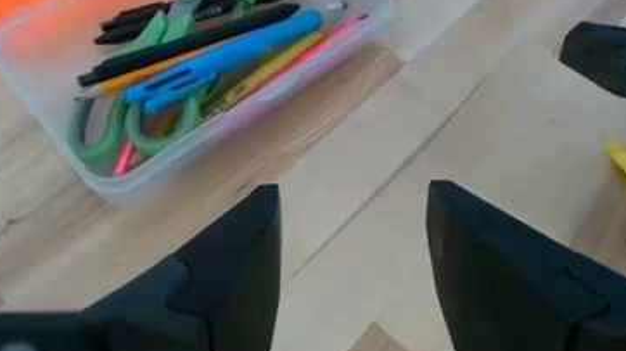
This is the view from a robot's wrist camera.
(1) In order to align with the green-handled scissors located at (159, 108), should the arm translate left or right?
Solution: left
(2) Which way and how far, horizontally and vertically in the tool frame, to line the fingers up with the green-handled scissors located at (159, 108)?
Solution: left: 88 millimetres; down: 40 millimetres
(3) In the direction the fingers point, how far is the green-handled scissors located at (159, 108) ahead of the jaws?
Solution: 174 millimetres
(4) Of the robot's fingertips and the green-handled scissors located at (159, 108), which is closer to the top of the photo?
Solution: the green-handled scissors located at (159, 108)
